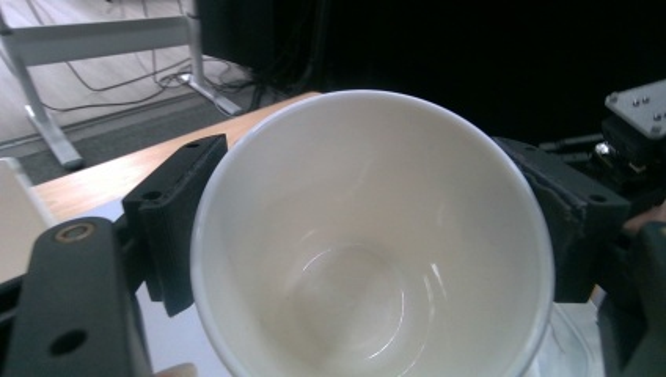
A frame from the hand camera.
Figure out whether the spot at [548, 107] or the spot at [404, 329] is nearer the camera. Tell me briefly.
the spot at [404, 329]
Depth estimate for the spot at [16, 60], please. Answer in millimetres. Tell me briefly.
About 1282 mm from the camera.
What distance is the spot at [534, 123] from the camera at? Answer in millimetres. Answer in a sentence.
The depth is 1082 mm.
